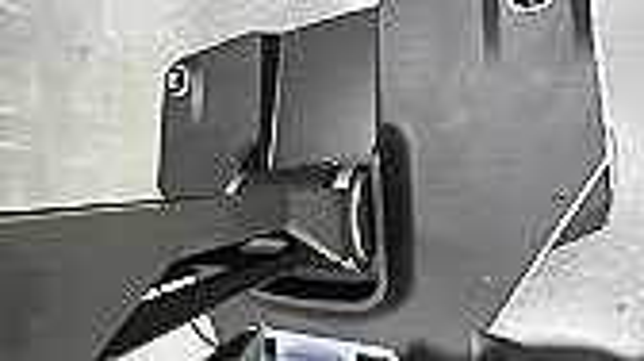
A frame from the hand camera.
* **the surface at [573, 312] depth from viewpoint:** 23.1 in
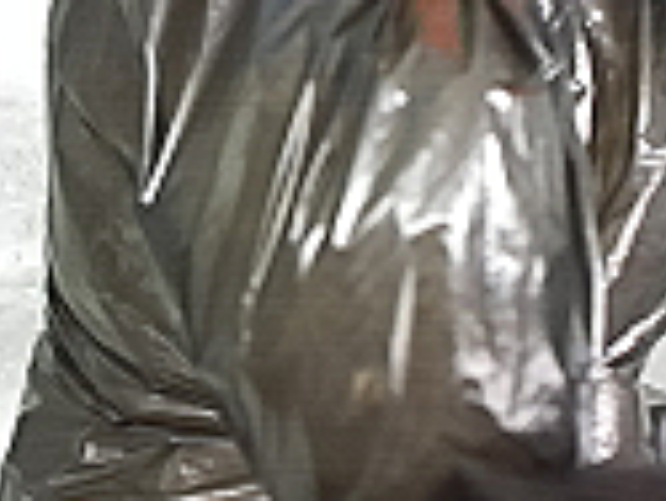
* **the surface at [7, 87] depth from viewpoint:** 19.9 in
